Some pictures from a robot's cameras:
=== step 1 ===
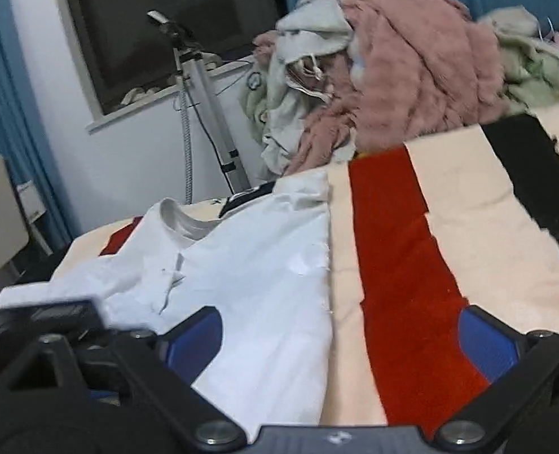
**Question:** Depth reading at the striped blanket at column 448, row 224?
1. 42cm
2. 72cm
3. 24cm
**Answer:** 1. 42cm

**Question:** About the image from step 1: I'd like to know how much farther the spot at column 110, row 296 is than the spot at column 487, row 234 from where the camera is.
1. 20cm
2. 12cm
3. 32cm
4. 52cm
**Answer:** 2. 12cm

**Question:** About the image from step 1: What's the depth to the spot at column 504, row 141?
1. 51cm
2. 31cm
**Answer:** 1. 51cm

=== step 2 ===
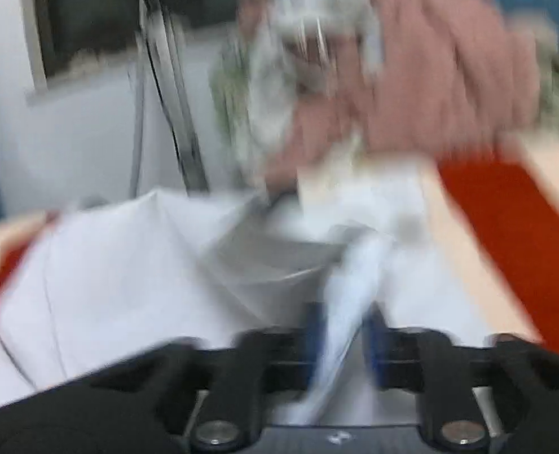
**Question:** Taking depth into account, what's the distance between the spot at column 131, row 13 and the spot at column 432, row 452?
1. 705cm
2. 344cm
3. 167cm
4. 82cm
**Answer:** 3. 167cm

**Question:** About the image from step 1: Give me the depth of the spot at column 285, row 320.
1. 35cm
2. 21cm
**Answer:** 1. 35cm

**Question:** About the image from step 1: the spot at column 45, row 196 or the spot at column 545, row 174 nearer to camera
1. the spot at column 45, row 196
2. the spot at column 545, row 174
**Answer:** 2. the spot at column 545, row 174

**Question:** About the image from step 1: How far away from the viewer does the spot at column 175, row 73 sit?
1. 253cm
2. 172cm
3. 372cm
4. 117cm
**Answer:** 2. 172cm

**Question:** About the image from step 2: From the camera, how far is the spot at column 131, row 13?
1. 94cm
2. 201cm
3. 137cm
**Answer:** 3. 137cm

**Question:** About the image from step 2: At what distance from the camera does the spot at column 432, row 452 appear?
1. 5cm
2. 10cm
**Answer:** 1. 5cm

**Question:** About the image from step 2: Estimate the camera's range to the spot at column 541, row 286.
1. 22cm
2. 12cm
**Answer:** 1. 22cm

